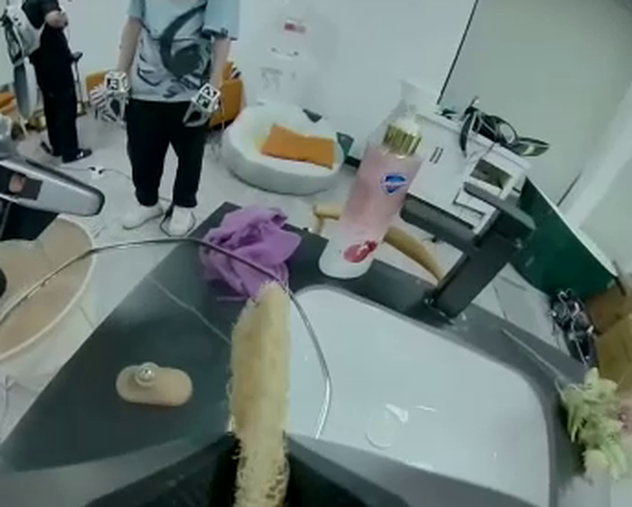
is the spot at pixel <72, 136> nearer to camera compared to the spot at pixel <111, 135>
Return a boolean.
true
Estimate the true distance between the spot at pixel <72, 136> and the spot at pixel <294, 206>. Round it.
208 cm
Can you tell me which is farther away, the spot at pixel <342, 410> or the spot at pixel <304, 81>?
the spot at pixel <304, 81>
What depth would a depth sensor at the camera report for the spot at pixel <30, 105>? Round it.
227 cm
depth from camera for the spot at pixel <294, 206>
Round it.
207 cm
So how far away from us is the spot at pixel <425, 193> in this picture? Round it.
237 cm
